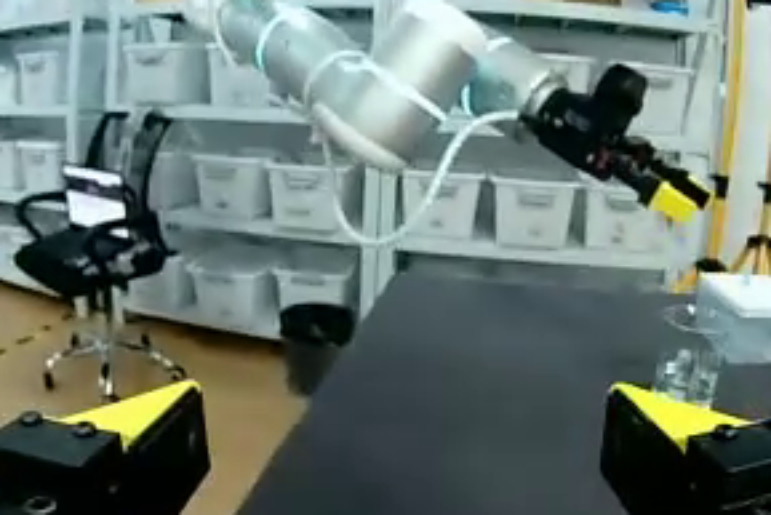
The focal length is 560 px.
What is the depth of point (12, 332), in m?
1.967
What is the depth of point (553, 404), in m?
0.446
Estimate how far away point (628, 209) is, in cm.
182.6
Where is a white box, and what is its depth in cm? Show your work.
Pixel: (537, 204)
Endpoints: (497, 209), (569, 215)
Size in pixels = √((569 − 497)² + (215 − 209)²) = 72 px
Real size ≈ 24.4 cm
Depth = focal length × real size ÷ size in pixels = 560 × 24.4 ÷ 72 = 189.8 cm
